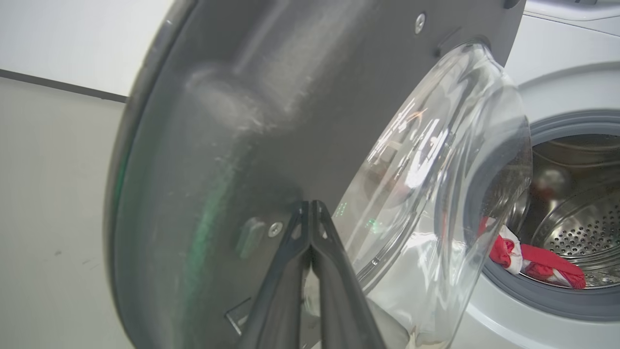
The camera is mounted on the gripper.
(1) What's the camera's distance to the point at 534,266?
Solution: It's 428 mm away.
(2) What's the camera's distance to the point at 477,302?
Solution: It's 467 mm away.
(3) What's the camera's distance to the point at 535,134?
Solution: It's 377 mm away.
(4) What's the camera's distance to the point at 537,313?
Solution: It's 408 mm away.
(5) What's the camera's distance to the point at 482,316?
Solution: It's 465 mm away.
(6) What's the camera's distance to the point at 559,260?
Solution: It's 414 mm away.
